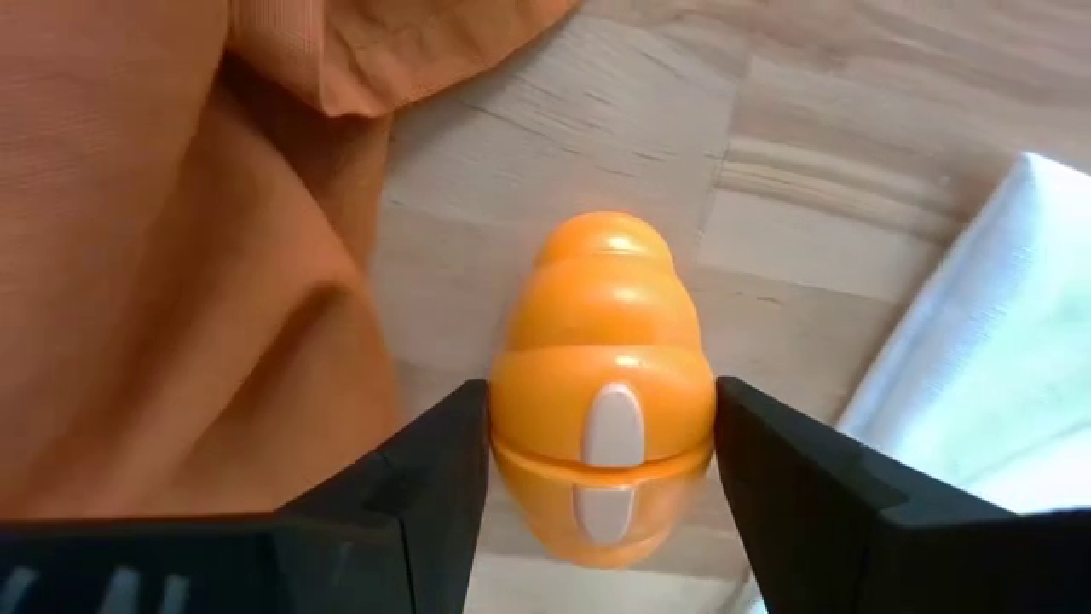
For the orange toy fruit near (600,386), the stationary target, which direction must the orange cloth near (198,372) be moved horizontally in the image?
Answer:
right
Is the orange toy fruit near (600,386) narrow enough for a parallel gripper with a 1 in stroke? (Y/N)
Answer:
N
